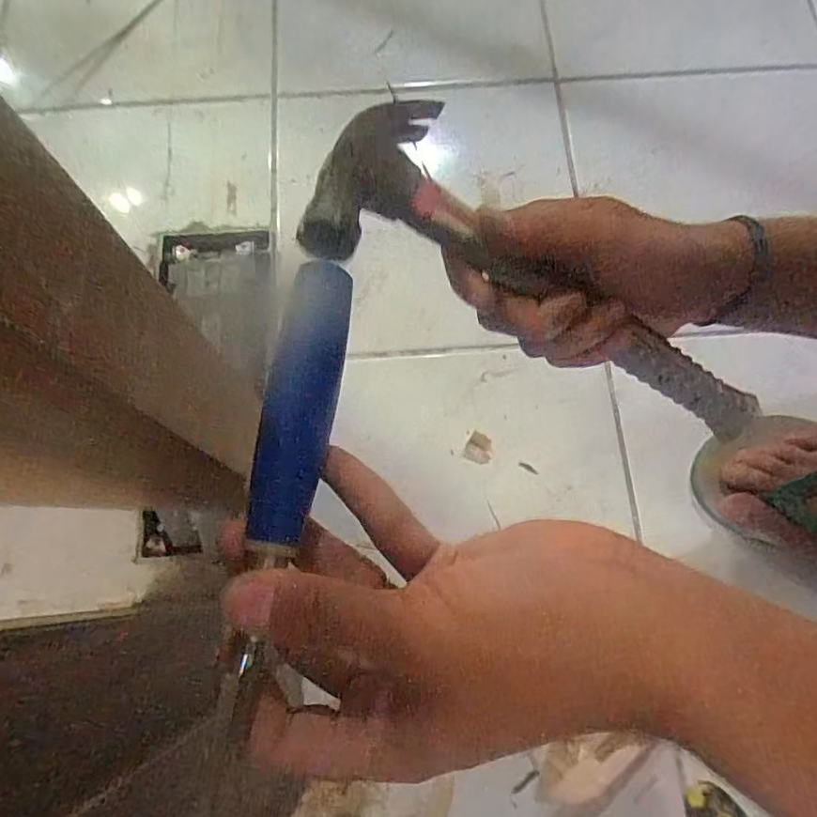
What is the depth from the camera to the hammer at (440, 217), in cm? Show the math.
Edge pixels: (304, 209), (761, 412)
Physical size across the view: about 25.0 cm
Size in the image = sqrt((761 - 304)^2 + (412 - 209)^2) = 500 px
Focal length: about 560 px
Distance = focal length * physical size / size in the image = 560 * 25.0 / 500 = 28.0 cm
